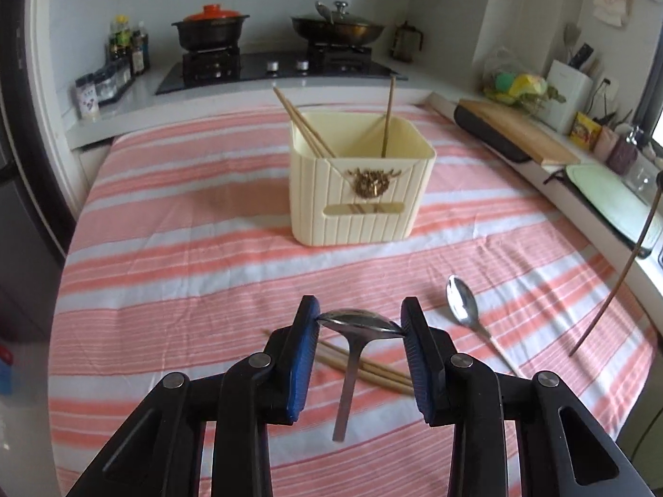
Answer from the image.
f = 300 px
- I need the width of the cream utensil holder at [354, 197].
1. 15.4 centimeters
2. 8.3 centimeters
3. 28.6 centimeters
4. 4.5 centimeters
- 1.
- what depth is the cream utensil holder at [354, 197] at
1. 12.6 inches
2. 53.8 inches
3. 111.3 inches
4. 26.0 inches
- 1.
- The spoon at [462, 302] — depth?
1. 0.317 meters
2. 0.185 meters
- 1.
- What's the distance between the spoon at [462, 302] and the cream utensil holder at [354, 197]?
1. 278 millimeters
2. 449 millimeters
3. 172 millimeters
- 3.
